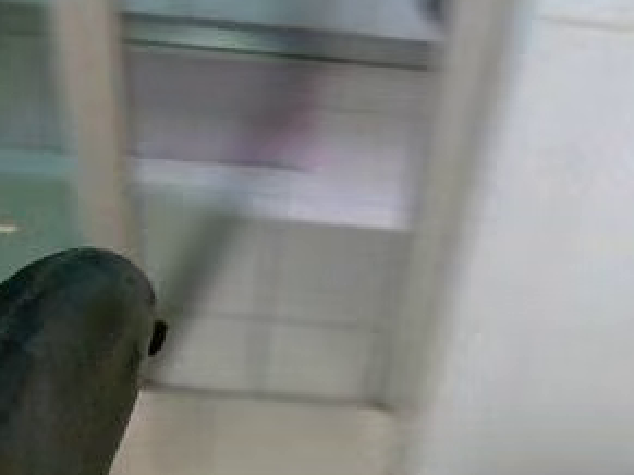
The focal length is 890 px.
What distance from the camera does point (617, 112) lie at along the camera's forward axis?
1.880 ft

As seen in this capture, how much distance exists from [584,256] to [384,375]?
1.028 ft

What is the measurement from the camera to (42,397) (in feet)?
0.247

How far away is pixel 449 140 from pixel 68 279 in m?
0.555

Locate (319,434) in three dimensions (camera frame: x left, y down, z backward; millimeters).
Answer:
(-2, 207, -936)

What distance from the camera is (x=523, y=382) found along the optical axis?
0.781 meters

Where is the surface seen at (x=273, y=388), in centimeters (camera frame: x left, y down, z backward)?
(4.8, 16.5, -97.5)

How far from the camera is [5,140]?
849 millimetres

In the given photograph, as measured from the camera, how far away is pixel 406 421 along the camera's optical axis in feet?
2.757

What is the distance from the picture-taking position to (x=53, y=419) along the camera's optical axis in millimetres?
78

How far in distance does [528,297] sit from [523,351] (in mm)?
71

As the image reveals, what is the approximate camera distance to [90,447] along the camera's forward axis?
0.088 metres

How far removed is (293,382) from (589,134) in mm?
503

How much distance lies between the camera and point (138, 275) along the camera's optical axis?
0.103m

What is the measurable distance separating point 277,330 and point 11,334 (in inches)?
38.08

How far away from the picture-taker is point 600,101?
1.868 feet

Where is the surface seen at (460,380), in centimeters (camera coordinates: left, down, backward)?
(-12.8, 12.7, -78.6)

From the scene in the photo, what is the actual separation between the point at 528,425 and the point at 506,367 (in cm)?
8.9
